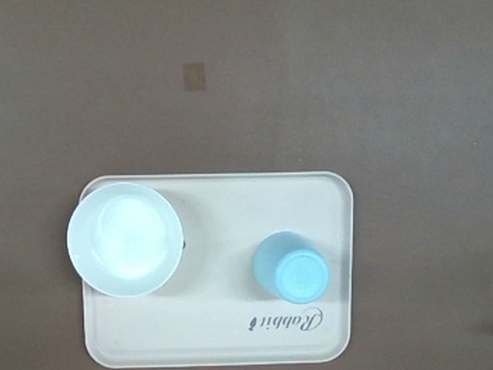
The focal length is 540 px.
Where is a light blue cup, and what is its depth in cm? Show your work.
Location: (290, 269)
Opposite edges: (269, 291), (313, 247)
Size in the image = √((313 − 269)² + (291 − 247)²) = 62 px
Physical size ≈ 6.3 cm
Depth = focal length × physical size ÷ size in the image = 540 × 6.3 ÷ 62 = 54.9 cm
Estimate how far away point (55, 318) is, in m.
0.624
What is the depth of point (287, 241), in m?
0.580
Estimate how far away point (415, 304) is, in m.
0.634
